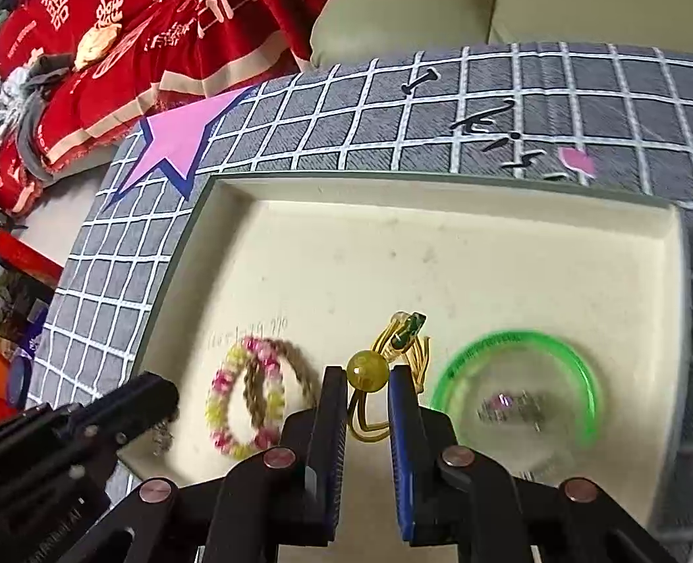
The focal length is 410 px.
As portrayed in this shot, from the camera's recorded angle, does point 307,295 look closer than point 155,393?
No

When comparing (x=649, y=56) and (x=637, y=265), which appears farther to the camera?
(x=649, y=56)

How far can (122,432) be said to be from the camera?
0.482 feet

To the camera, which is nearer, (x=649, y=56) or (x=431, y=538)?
(x=431, y=538)

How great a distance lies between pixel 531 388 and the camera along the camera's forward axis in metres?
0.169

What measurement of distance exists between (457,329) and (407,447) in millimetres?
122

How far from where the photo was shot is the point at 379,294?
0.220 metres

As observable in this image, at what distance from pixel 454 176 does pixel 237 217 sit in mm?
167

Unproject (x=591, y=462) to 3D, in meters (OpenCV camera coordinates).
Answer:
(0.110, 0.082, 0.145)

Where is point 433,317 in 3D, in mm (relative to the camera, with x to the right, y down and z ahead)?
(44, 18, 203)

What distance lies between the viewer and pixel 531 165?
0.212 metres

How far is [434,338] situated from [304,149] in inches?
6.89

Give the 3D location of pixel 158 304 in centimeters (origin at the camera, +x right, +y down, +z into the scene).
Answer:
(-12.6, 1.6, 25.2)

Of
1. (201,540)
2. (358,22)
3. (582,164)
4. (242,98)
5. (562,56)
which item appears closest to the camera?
(201,540)

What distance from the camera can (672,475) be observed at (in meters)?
0.125

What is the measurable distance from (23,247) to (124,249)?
510mm

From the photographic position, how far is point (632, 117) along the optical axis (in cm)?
19.5

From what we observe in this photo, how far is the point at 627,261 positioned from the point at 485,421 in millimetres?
108

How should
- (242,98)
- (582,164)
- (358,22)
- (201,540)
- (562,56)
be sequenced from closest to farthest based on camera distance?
(201,540)
(582,164)
(562,56)
(242,98)
(358,22)

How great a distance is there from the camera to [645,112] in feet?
0.627

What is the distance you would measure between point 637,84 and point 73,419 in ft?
1.248

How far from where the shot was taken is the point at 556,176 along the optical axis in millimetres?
204

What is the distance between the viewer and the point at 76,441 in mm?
130
